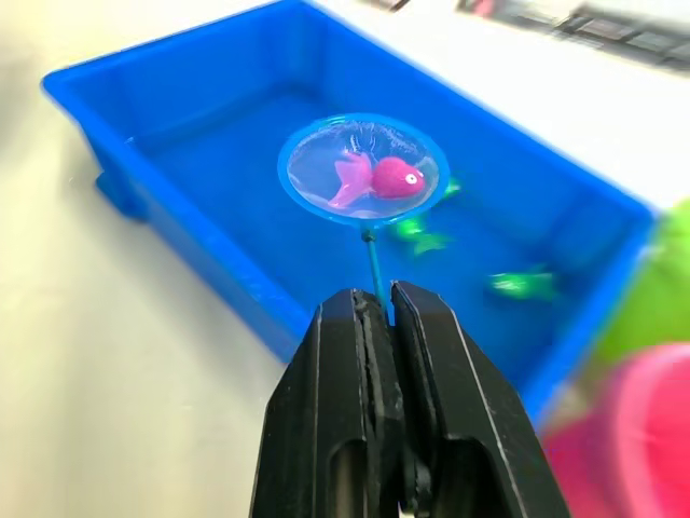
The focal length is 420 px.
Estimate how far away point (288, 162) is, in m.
0.191
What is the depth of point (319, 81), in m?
0.345
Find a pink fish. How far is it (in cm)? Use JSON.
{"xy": [394, 178], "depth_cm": 20.3}
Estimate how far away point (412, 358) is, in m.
0.068
